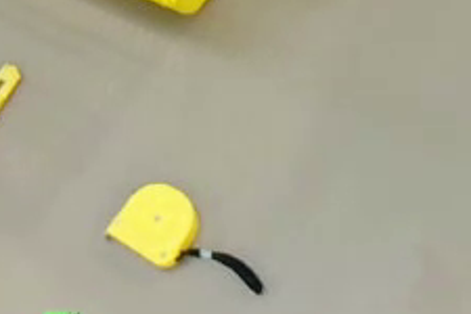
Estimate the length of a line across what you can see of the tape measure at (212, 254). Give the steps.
Physical size ≈ 12.2 cm
Opposite edges: (127, 202), (262, 285)
Size in pixels = √((262 − 127)² + (285 − 202)²) = 158 px
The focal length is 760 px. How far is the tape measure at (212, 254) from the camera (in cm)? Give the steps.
Distance = focal length × physical size / size in pixels = 760 × 12.2 / 158 = 58.7 cm
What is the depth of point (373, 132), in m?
0.607
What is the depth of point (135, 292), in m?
0.567
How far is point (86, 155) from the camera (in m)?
0.628
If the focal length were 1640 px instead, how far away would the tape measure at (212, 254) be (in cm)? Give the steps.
Distance = focal length × physical size / size in pixels = 1640 × 12.2 / 158 = 126.6 cm
